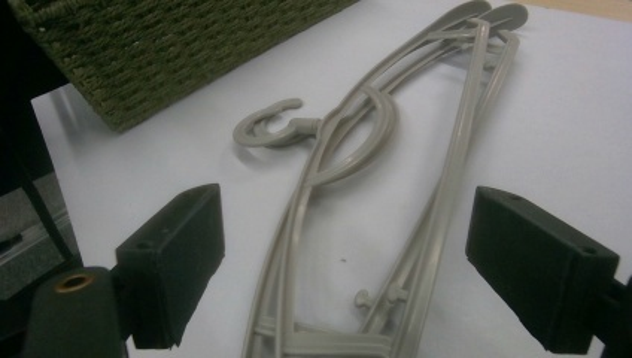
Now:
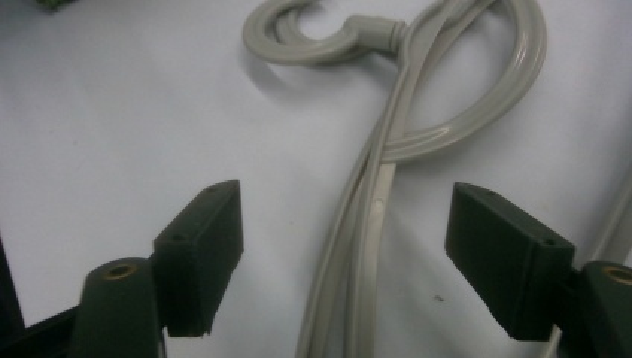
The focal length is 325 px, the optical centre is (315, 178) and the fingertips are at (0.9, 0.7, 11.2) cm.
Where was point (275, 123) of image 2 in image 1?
[251, 180]
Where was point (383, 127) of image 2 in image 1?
[305, 168]
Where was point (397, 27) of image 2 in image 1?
[315, 121]
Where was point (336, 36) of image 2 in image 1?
[284, 129]
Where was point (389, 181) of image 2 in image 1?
[308, 194]
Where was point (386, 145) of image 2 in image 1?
[307, 178]
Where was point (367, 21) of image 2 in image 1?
[300, 120]
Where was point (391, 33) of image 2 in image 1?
[312, 124]
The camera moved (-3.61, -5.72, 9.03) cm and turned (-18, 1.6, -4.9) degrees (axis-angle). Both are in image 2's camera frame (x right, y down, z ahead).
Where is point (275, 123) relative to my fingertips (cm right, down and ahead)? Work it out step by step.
Same point in image 1: (251, 180)
Lens distortion: small
With the camera's turn undone = (251, 180) rotated by (18, -1.6, 4.9) degrees = (242, 68)
Parallax in y = 68 − 123 = -55 px
Pixels from centre = 68 − 178 = -110 px
Depth = (focal length × move down − pixels from centre × move ahead) / parallax = (325 × (-5.72) − (-110) × 9.03) / (-55) = (-1859 − (-993.3)) / (-55) = -865.7 / (-55) = 15.7 cm
Right of the camera = (x − centre x) × depth / focal length = (275 − 315) × 15.7 / 325 = -1.9 cm
Down from the camera = (y − centre y) × depth / focal length = (123 − 178) × 15.7 / 325 = -2.7 cm
From the fingertips = (right, down, depth) − fingertips = (-1.9, -2.7, 15.7) − (0.9, 0.7, 11.2) = (-2.8, -3.4, 4.5) cm
Would closing now pinch that exact spot? no
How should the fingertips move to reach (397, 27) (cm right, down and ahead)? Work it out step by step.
Same point in image 1: (315, 121)
Lens distortion: small
With the camera's turn undone = (315, 121) rotated by (18, -1.6, 4.9) degrees = (315, 6)
Parallax in x = 315 − 397 = -82 px
Pixels from centre = 315 − 315 = 0 px
Depth = (focal length × move right − pixels from centre × move ahead) / parallax = (325 × (-3.61) − 0 × 9.03) / (-82) = (-1173.25 − 0) / (-82) = -1173.25 / (-82) = 14.3 cm
Right of the camera = (x − centre x) × depth / focal length = (397 − 315) × 14.3 / 325 = 3.6 cm
Down from the camera = (y − centre y) × depth / focal length = (27 − 178) × 14.3 / 325 = -6.6 cm
From the fingertips = (right, down, depth) − fingertips = (3.6, -6.6, 14.3) − (0.9, 0.7, 11.2) = (2.7, -7.3, 3.1) cm
Would closing now pinch that exact spot? no
